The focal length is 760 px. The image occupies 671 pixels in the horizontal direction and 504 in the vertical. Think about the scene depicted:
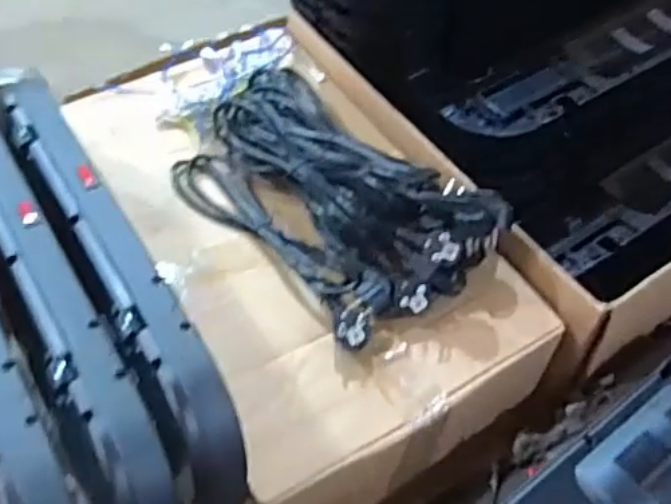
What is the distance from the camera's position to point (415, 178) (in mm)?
745

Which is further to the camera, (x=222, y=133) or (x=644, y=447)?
(x=222, y=133)

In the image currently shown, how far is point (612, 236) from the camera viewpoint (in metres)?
0.88

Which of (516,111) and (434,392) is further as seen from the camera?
(516,111)

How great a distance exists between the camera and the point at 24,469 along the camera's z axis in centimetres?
50.4

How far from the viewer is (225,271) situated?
761 millimetres

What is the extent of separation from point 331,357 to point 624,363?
0.32 metres

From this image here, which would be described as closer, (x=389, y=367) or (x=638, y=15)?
(x=389, y=367)

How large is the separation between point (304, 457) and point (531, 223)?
1.505 feet

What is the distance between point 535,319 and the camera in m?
0.73

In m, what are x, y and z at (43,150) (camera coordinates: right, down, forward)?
(-0.261, -0.091, 0.677)

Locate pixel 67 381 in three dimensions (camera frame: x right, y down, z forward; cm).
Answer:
(-19.4, 9.4, 54.7)

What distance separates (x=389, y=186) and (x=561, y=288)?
19.2cm

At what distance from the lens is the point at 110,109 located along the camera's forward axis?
903 mm

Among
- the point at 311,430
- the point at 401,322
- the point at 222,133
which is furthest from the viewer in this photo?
the point at 222,133

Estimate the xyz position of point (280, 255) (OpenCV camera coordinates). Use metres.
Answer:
(-0.057, 0.003, 0.787)

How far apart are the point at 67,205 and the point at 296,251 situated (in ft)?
0.80

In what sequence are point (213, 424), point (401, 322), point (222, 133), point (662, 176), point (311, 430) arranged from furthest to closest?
1. point (662, 176)
2. point (222, 133)
3. point (401, 322)
4. point (311, 430)
5. point (213, 424)

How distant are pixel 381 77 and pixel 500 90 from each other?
5.58 inches

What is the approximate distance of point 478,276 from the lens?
0.76 meters

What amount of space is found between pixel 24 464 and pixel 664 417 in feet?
1.77

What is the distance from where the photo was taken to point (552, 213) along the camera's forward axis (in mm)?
945

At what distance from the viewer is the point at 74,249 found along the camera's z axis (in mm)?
616
